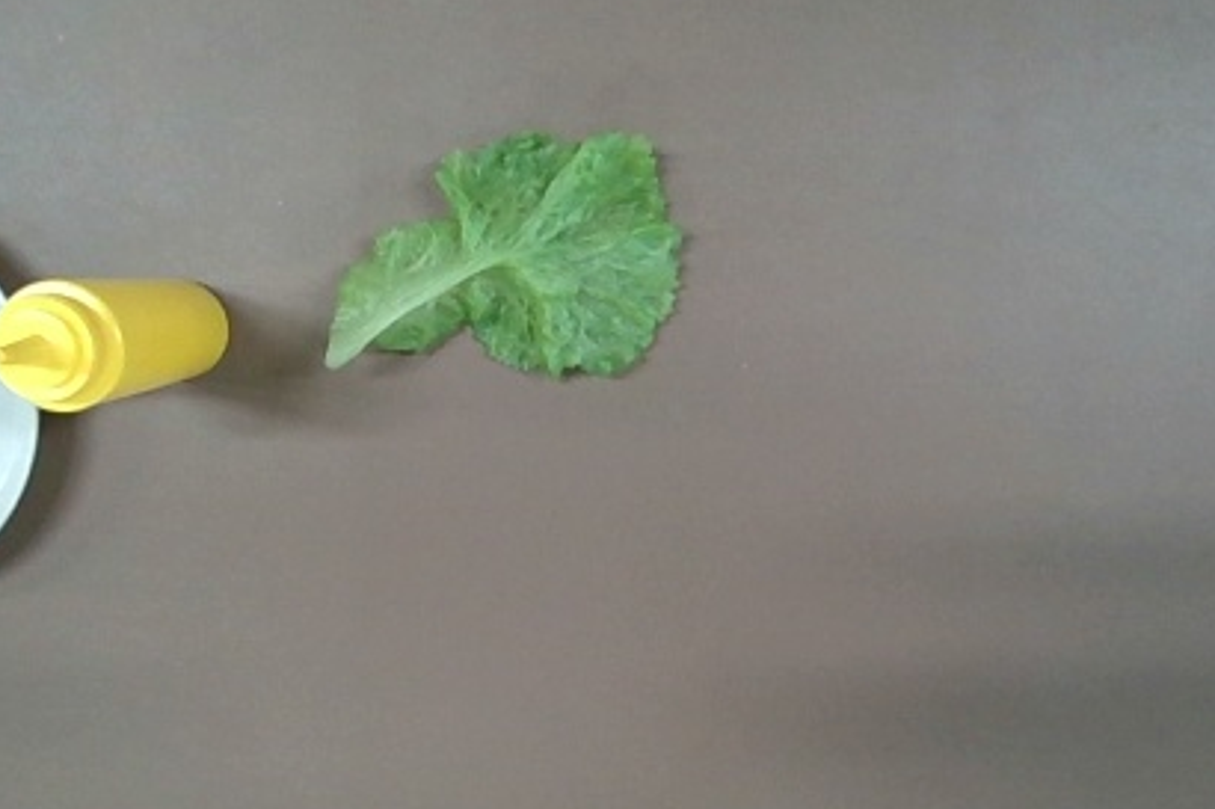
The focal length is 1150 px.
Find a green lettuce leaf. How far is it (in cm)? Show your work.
Pixel: (558, 250)
Opposite edges: (376, 246), (678, 258)
Apparent span = √((678 − 376)² + (258 − 246)²) = 302 px
Real span ≈ 14.0 cm
Depth = focal length × real span / apparent span = 1150 × 14.0 / 302 = 53.3 cm
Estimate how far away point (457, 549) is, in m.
0.568
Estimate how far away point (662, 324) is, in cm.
54.9
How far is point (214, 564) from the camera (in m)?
0.569
